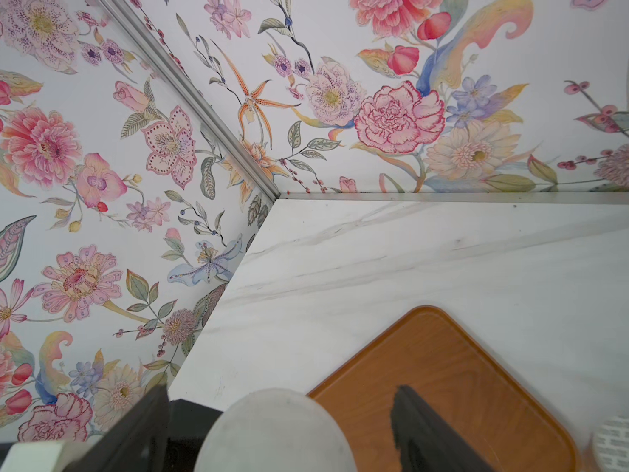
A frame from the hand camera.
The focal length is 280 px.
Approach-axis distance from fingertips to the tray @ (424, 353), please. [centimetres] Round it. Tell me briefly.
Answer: 24 cm more.
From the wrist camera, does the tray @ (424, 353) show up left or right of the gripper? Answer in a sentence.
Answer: It's right for the tray @ (424, 353).
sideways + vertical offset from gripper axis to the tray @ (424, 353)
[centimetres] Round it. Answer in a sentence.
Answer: Shift 20 cm to the right and 22 cm down.
